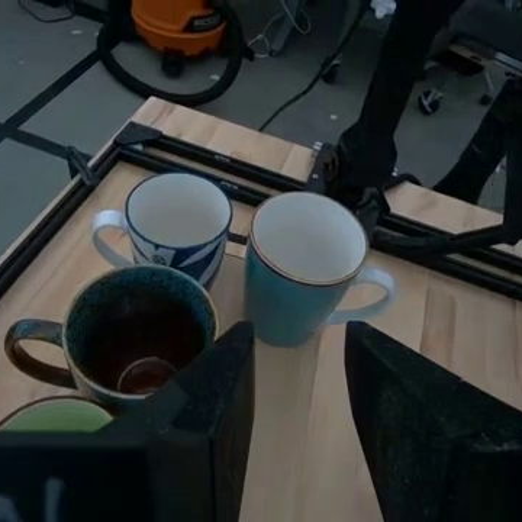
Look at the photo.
Operator: For a grab at the centre of this view, which way should the robot correct to get the pale handle at pixel column 108, row 219, left or right?
Robot: Left.
Operator: If the pale handle at pixel column 108, row 219 is the target, which direction of camera turn would correct the aim, right or left?
Robot: Left.
